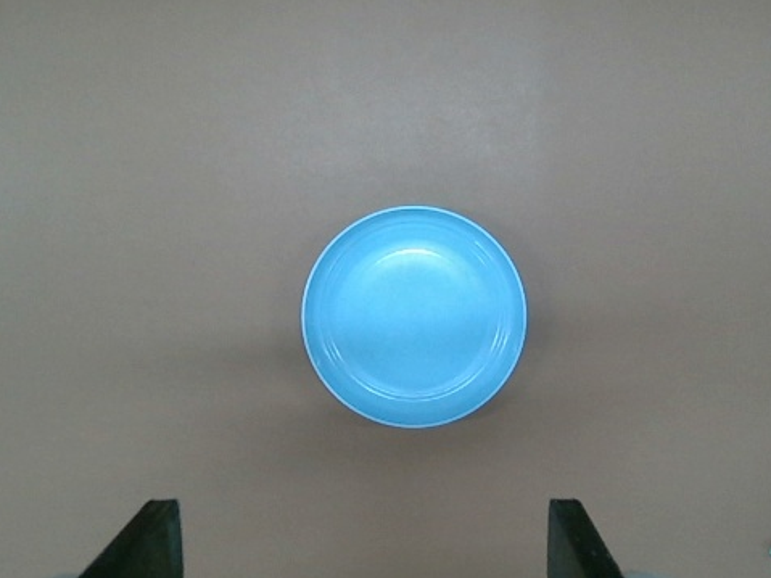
<question>Distance from the end of the fingers to the blue plate at pixel (412, 309), please. Round it. Don't use digits.</question>
<answer>Forty centimetres.</answer>
